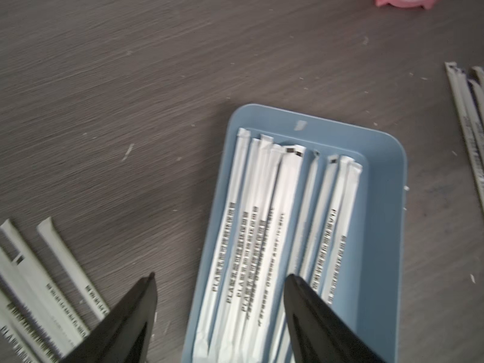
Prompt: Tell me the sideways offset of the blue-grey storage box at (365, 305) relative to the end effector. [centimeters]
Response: right: 15.8 cm

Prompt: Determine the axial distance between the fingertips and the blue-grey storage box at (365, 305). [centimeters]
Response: 7.0 cm

